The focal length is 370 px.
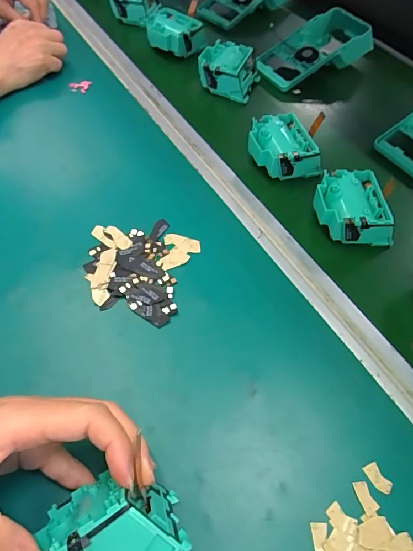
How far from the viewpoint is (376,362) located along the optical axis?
0.323m

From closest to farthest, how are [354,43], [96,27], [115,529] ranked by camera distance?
[115,529]
[354,43]
[96,27]

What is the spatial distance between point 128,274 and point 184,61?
1.364 ft

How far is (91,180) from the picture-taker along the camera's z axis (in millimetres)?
452

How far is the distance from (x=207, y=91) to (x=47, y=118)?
225mm

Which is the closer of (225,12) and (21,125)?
(21,125)

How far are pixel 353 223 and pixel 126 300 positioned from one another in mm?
229

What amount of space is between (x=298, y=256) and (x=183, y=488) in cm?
23.4

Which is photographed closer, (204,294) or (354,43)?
(204,294)

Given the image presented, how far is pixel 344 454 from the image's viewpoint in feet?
0.925

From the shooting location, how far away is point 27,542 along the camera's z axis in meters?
0.170

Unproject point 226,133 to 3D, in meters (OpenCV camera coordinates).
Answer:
(0.030, -0.214, 0.567)

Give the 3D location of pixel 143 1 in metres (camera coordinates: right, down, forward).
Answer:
(-0.105, -0.455, 0.621)

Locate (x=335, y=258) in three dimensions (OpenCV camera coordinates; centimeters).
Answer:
(13.5, -1.8, 39.1)

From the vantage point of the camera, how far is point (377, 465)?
278 mm

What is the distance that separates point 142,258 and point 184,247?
0.141ft

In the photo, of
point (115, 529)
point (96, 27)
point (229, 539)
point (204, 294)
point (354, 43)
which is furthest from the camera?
point (96, 27)

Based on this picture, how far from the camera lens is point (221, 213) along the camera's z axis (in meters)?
0.402

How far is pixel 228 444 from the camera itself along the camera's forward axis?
0.280 meters

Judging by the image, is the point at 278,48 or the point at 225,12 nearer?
the point at 278,48

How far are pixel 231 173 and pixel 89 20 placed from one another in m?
0.436

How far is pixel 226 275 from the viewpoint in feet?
1.193

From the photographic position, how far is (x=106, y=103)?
512mm
